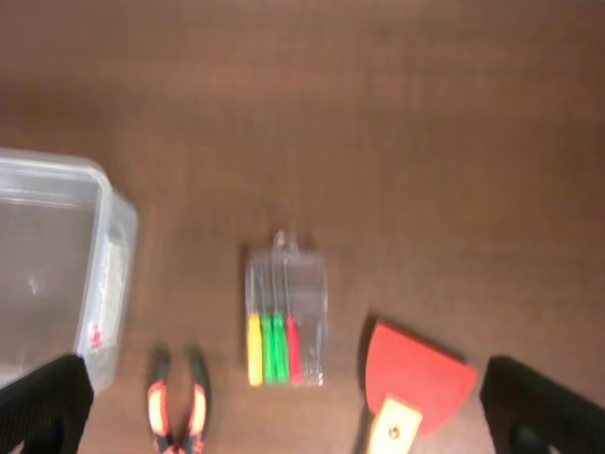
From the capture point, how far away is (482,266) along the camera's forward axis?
0.392 meters

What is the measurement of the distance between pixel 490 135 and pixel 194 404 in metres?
0.377

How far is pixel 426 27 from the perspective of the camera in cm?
43.1

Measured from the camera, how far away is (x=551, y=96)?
425 mm

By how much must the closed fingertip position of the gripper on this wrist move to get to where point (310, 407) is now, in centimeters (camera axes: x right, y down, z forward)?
(1.1, 12.6, 26.8)

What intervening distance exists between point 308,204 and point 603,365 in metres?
0.307

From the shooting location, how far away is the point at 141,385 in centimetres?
35.9

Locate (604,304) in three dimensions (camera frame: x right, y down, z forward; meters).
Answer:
(0.282, 0.073, 0.392)

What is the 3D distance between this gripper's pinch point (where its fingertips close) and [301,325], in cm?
28.5

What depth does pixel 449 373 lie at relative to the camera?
1.187 feet

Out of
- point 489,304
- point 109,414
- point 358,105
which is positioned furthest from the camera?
point 358,105

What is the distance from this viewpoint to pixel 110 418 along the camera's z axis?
0.353m

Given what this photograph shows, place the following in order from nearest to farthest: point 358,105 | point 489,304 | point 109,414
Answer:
point 109,414, point 489,304, point 358,105

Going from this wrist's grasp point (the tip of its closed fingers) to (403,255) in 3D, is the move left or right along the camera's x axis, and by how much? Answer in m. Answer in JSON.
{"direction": "right", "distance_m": 0.099}

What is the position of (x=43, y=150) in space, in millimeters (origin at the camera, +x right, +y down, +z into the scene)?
(-255, -75, 389)

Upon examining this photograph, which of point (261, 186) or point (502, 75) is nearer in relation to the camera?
point (261, 186)

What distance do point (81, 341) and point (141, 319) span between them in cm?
9.9

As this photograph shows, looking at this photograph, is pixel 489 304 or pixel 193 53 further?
pixel 193 53

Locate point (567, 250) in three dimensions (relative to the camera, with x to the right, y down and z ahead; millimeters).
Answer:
(253, 22, 399)

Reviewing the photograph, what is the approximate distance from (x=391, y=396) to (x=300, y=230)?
16.7cm

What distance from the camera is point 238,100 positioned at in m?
0.407

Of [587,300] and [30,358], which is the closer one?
[30,358]

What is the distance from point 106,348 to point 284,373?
0.487 ft

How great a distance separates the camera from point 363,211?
0.395 metres

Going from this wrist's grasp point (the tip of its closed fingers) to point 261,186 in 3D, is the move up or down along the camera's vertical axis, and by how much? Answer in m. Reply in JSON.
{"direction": "up", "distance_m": 0.074}

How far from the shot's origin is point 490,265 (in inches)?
15.45

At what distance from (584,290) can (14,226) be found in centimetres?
54.2
